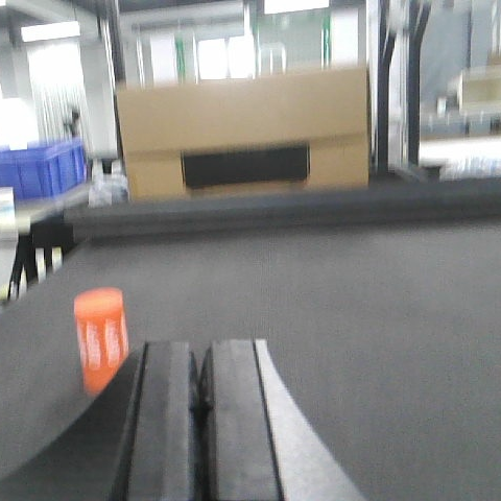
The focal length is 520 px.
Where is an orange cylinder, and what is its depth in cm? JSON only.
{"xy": [100, 338], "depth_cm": 45.4}
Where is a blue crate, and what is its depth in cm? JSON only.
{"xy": [26, 170], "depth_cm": 167.7}
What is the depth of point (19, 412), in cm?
43.6
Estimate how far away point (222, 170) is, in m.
0.995
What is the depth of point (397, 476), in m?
0.332
